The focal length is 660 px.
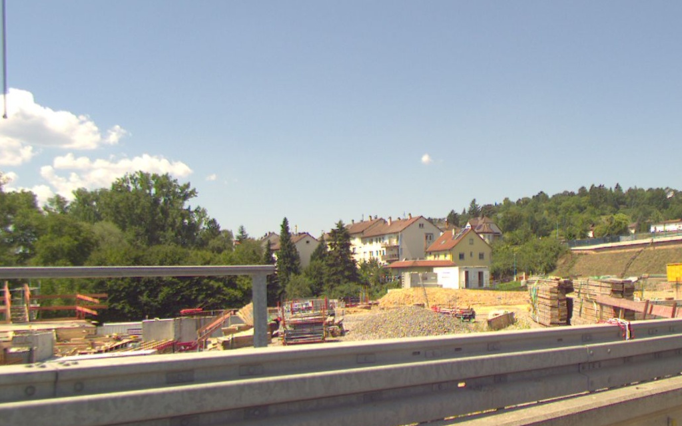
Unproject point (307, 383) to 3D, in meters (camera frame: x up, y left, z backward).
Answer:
(-5.84, 1.18, -23.43)

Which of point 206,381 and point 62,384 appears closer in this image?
point 62,384

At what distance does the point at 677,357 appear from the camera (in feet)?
16.7

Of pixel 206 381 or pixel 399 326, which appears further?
pixel 399 326

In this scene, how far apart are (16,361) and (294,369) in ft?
31.9

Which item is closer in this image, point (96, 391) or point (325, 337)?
point (96, 391)

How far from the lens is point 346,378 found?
77.9 feet

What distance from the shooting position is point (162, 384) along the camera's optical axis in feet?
75.7

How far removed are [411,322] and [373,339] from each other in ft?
7.97

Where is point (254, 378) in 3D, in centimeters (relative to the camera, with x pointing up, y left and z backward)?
(-564, 306, -2341)

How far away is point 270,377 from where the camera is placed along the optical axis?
930 inches

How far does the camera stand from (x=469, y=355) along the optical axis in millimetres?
24258

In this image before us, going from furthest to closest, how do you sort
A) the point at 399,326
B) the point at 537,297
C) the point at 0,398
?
the point at 399,326, the point at 537,297, the point at 0,398

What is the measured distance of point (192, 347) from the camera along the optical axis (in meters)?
35.7

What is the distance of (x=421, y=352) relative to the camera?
24.6 m

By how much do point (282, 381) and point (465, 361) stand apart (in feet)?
22.0

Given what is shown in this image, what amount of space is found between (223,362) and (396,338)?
6.70 meters

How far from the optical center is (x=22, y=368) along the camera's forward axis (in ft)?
55.5

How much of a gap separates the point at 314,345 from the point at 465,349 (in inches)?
228

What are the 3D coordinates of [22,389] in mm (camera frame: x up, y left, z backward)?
(-4246, 7875, -16871)

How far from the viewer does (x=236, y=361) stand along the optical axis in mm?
24006

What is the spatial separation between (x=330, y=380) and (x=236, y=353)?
367 cm

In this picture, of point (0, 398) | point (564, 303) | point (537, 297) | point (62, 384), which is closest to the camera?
point (0, 398)
